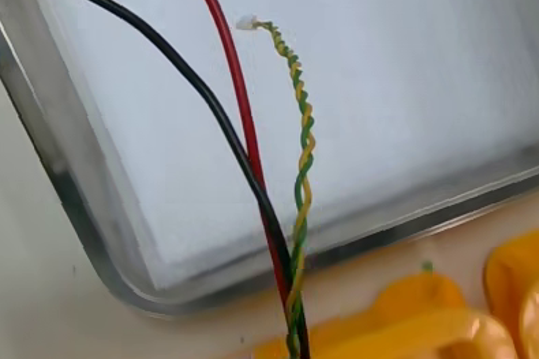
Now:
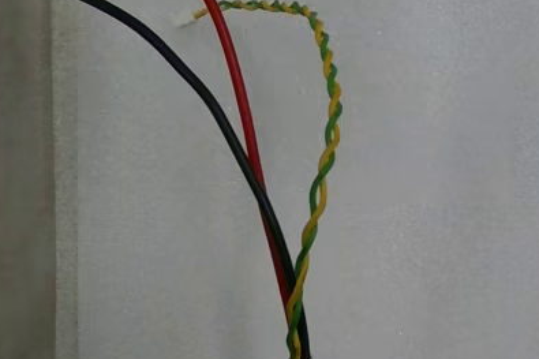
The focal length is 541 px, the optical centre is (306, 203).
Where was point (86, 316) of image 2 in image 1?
[115, 135]
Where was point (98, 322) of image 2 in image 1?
[123, 136]
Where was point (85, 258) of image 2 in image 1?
[100, 102]
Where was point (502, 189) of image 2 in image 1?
out of view
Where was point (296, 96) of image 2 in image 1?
out of view
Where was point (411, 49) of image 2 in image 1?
out of view
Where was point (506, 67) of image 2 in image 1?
out of view
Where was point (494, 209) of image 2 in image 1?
out of view
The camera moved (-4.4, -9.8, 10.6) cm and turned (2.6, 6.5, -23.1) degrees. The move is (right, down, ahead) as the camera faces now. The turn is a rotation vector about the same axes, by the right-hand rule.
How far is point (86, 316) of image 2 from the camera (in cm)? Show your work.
Match in image 1: (115, 135)
Lens distortion: small
Corrected for the turn = (115, 135) rotated by (-2.6, -6.5, 23.1) degrees = (86, 72)
Shift in y = 72 - 316 = -244 px
Pixels from centre = 72 - 203 = -131 px
Depth = (focal length × move down - pixels from centre × move ahead) / shift = (541 × (-9.8) - (-131) × 10.6) / (-244) = (-5301.8 - (-1388.6)) / (-244) = -3913.2 / (-244) = 16.0 cm
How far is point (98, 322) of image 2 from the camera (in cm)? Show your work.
Match in image 1: (123, 136)
Lens distortion: small
Corrected for the turn = (123, 136) rotated by (-2.6, -6.5, 23.1) degrees = (93, 77)
Shift in y = 77 - 322 = -245 px
Pixels from centre = 77 - 203 = -126 px
Depth = (focal length × move down - pixels from centre × move ahead) / shift = (541 × (-9.8) - (-126) × 10.6) / (-245) = (-5301.8 - (-1335.6)) / (-245) = -3966.2 / (-245) = 16.2 cm
